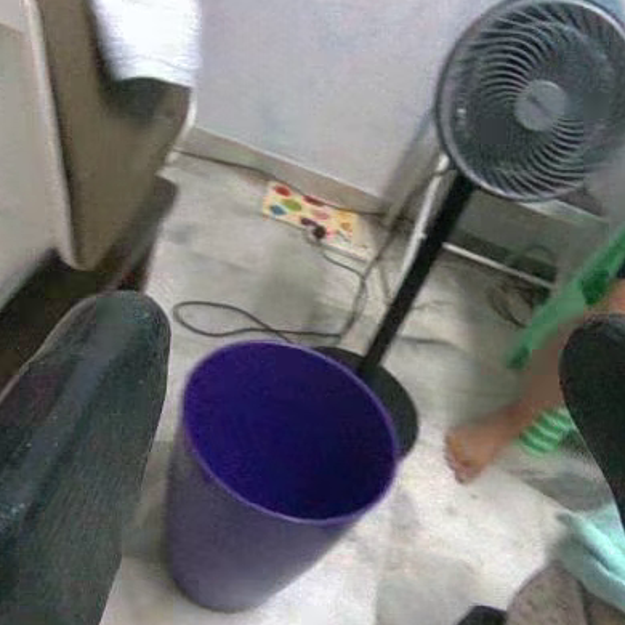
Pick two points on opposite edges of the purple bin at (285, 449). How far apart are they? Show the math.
Physical size ≈ 34.6 cm
Edges: (258, 602), (304, 349)
Apparent size = √((304 − 258)² + (602 − 349)²) = 257 px
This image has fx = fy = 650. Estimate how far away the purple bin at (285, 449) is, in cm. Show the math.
Depth = focal length × physical size / apparent size = 650 × 34.6 / 257 = 87.5 cm
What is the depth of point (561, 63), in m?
0.83
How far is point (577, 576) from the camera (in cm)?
69.4
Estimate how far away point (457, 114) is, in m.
0.86
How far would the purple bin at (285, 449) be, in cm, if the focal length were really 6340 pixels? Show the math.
Depth = focal length × physical size / apparent size = 6340 × 34.6 / 257 = 853.6 cm
